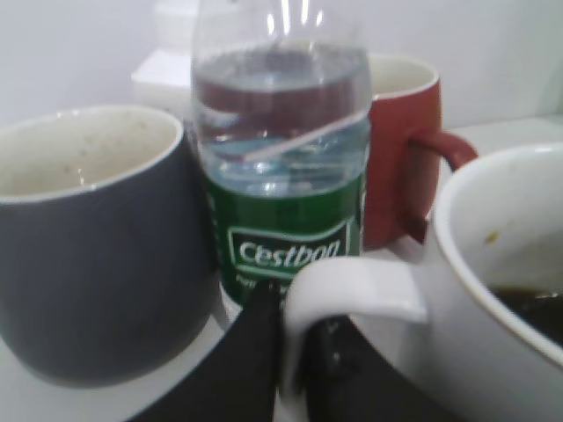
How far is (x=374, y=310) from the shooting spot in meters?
0.09

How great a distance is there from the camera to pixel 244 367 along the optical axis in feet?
0.25

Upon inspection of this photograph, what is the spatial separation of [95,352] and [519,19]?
0.35m

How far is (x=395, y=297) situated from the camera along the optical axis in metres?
0.09

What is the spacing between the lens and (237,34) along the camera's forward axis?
12.8 cm

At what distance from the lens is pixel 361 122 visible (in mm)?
135

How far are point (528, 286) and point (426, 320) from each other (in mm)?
64

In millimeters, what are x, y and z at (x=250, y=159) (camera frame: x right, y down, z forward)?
(-9, -11, 128)

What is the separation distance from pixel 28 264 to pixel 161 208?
1.64 inches

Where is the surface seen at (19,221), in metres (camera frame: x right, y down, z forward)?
(-0.075, 0.007, 0.124)

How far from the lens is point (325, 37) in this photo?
12.12 inches

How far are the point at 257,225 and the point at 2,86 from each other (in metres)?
0.24

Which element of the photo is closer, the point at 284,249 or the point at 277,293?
the point at 277,293

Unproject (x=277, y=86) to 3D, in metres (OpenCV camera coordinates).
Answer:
(-0.001, -0.030, 0.120)

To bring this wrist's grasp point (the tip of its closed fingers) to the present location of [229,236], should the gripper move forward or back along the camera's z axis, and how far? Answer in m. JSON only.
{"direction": "forward", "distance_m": 0.027}

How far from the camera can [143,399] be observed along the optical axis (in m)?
0.16

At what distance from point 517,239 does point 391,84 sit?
138 millimetres

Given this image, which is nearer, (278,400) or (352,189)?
(278,400)

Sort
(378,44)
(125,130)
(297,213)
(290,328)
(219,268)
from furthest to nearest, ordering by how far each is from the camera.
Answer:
1. (378,44)
2. (125,130)
3. (219,268)
4. (297,213)
5. (290,328)

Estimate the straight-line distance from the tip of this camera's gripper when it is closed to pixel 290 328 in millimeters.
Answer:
27

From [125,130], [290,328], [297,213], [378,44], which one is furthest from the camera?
[378,44]

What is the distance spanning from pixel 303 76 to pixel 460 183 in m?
0.05

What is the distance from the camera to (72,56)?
285 mm

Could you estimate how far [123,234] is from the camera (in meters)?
0.14

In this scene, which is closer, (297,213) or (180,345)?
(297,213)

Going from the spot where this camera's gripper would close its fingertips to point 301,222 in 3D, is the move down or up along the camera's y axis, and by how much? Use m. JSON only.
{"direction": "up", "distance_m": 0.027}

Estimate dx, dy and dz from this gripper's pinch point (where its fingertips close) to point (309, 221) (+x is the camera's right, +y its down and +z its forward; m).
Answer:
(0.006, -0.027, 0.016)
